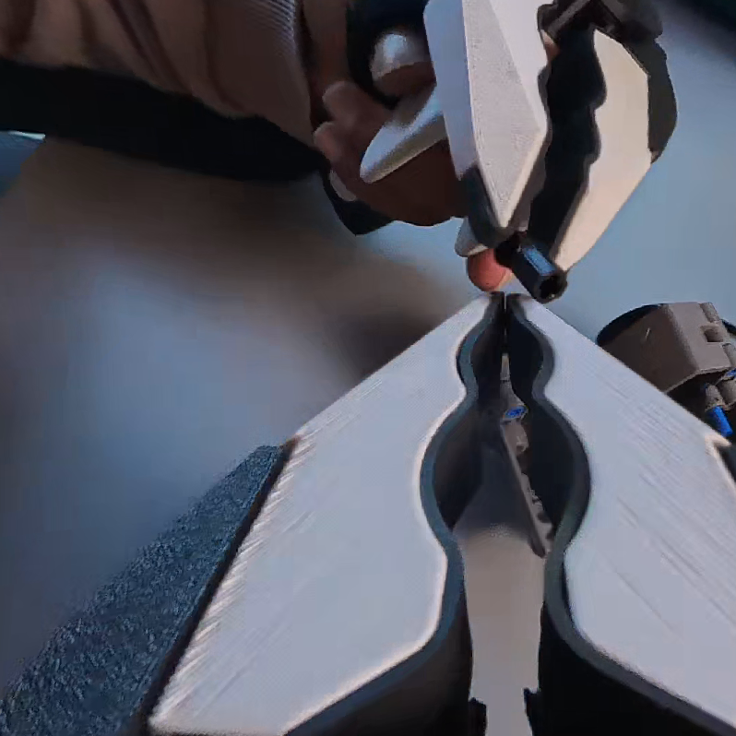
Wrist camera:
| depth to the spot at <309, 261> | 30.4 centimetres |
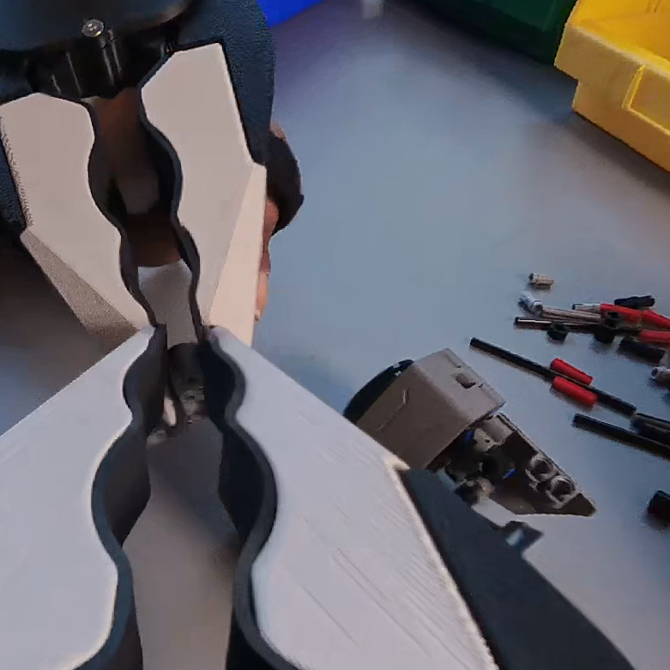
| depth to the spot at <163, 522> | 21.2 centimetres |
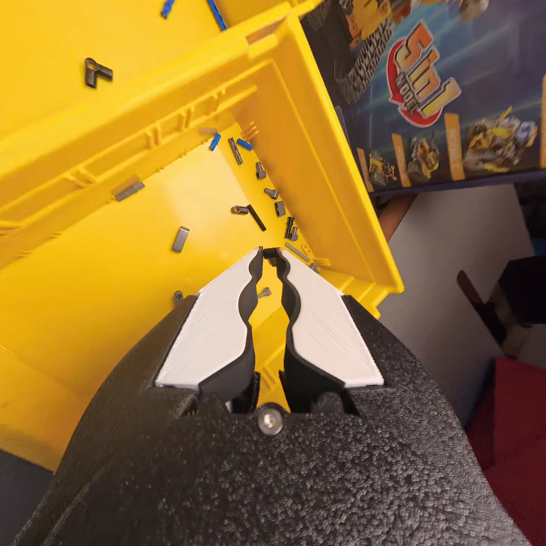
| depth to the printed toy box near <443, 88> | 15.4 centimetres |
